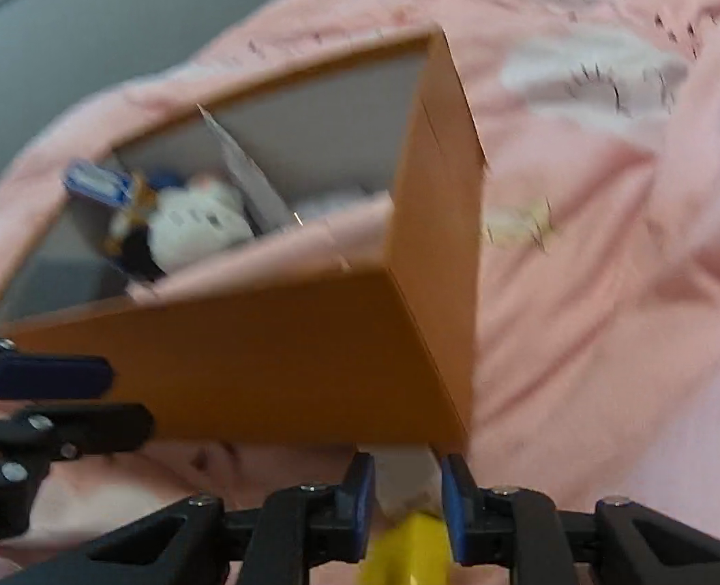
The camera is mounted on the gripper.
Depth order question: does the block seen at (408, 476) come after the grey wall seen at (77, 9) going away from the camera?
No.
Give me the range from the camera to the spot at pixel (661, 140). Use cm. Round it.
33 cm.
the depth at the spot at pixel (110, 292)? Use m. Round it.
0.30 m.
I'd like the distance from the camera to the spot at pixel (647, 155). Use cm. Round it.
32 cm.
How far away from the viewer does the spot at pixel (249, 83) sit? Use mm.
346 mm.
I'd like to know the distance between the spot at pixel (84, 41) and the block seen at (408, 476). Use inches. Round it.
64 in.
